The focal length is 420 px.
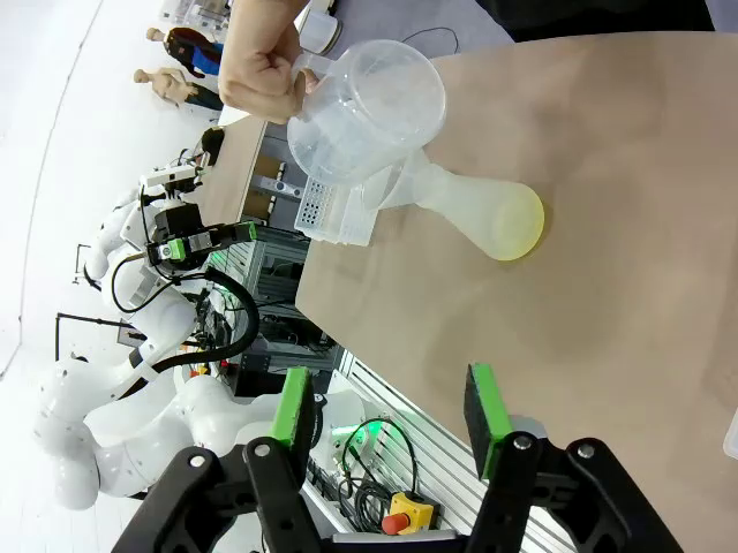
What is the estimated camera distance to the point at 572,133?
0.466 metres

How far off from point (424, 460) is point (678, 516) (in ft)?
1.727

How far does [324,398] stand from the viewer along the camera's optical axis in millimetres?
894

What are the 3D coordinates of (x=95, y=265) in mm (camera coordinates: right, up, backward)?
(-1201, 87, -1543)

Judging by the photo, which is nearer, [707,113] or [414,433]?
[707,113]

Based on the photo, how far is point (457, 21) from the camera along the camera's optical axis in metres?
1.948

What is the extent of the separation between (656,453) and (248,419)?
65.7 cm

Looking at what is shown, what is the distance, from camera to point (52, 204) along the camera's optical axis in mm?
3322

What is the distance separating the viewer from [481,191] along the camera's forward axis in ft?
1.460

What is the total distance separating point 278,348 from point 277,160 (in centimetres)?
175.5

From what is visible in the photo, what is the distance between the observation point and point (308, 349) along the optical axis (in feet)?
7.101

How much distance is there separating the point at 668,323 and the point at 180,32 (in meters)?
4.132

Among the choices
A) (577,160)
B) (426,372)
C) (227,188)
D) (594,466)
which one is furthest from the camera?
(227,188)

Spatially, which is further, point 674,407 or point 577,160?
point 577,160

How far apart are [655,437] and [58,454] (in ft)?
2.894

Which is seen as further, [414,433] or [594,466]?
[414,433]

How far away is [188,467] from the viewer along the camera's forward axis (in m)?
0.093

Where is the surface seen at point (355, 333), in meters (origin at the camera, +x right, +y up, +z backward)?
(-0.031, -0.090, -0.779)

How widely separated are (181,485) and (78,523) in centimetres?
277.4

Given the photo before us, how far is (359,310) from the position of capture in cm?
78.2

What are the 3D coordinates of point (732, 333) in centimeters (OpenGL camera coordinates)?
(33.7, -4.5, -28.5)

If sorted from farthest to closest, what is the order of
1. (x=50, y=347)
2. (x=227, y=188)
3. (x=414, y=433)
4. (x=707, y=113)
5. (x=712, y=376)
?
1. (x=50, y=347)
2. (x=227, y=188)
3. (x=414, y=433)
4. (x=707, y=113)
5. (x=712, y=376)

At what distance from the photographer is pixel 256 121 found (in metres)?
1.657
